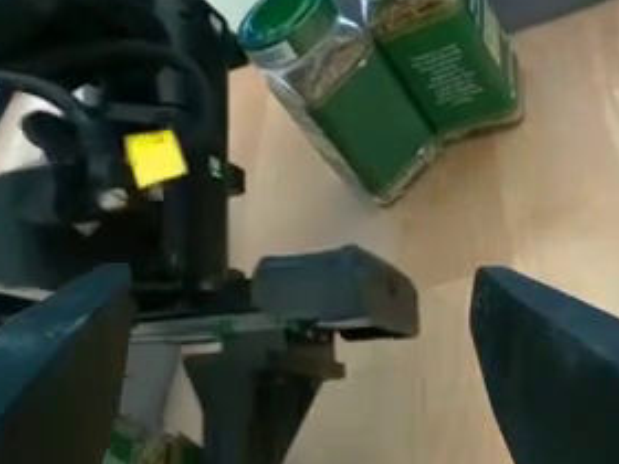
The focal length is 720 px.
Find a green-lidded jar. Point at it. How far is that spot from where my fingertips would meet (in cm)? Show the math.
Where the fingertips would meet: at (289, 306), depth ≈ 11.0 cm
Green-lidded jar: at (332, 78), depth ≈ 30.2 cm
Forward = object depth − fingertip depth = 30.2 − 11.0 = 19.2 cm
Right of the fingertips ≈ 3.6 cm
Down from the fingertips ≈ -6.2 cm
Straight-line distance = √(forward² + right² + down²) = √(19.2² + 3.6² + (-6.2)²) = 20.5 cm
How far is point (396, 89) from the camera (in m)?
0.318
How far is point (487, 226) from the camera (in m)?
0.302
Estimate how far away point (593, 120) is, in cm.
30.3
